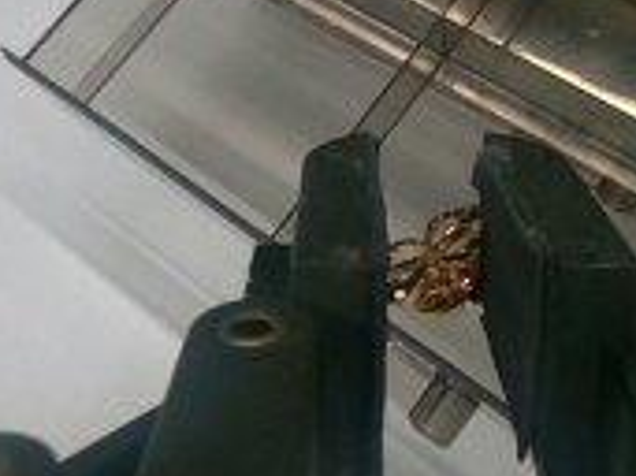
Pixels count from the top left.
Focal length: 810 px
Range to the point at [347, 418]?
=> Approx. 7.0 centimeters.
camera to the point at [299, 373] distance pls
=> Approx. 5.9 centimeters.
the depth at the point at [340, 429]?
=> Approx. 7.0 centimeters.
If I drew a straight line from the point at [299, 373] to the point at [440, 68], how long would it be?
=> Approx. 18.9 centimeters.
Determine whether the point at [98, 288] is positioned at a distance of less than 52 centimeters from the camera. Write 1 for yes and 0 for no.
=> 1
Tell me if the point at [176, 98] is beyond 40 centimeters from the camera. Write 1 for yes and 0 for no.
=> 0
